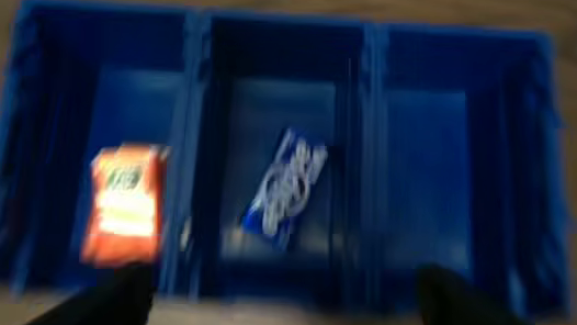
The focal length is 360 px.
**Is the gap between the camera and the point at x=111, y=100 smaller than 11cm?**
No

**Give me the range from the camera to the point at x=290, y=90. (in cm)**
27.1

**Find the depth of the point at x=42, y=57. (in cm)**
19.8

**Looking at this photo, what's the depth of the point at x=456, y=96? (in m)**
0.277

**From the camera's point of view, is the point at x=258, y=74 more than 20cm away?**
Yes

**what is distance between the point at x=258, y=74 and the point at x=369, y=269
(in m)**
0.159

